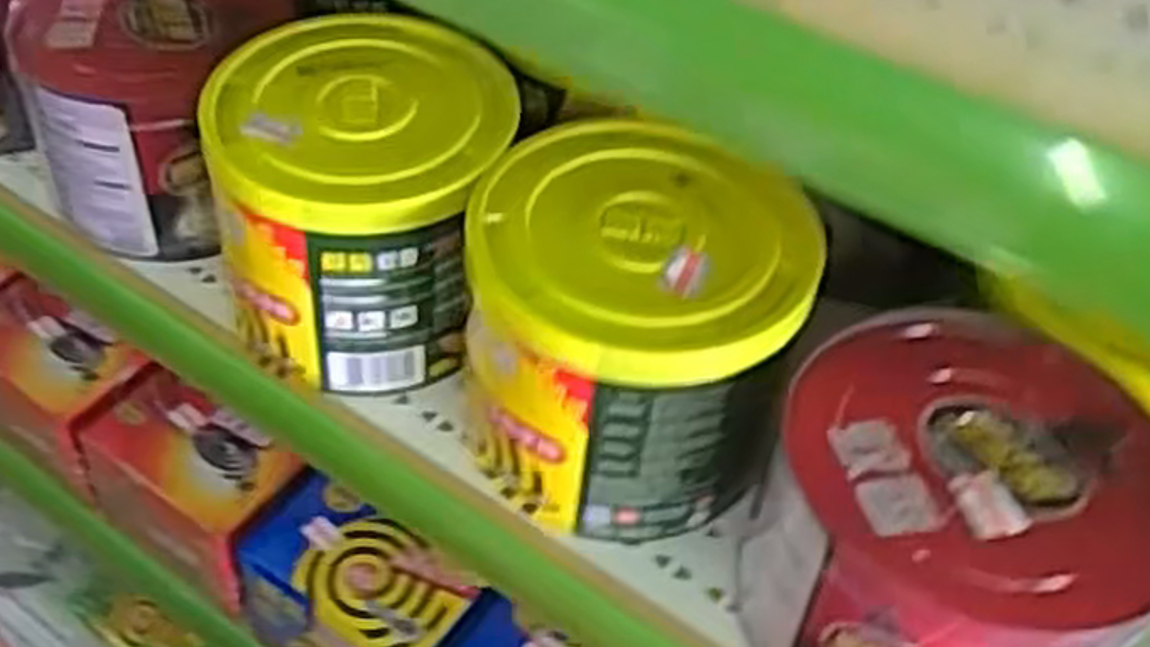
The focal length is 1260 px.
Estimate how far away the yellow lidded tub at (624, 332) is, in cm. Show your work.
Edges: (635, 118), (635, 544)
Real span ≈ 17.6 cm
Apparent span = 544 - 118 = 426 px
Depth = focal length × real span / apparent span = 1260 × 17.6 / 426 = 52.1 cm
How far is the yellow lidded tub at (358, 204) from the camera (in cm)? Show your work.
Edges: (358, 13), (358, 395)
Real span ≈ 17.3 cm
Apparent span = 395 - 13 = 382 px
Depth = focal length × real span / apparent span = 1260 × 17.3 / 382 = 57.1 cm
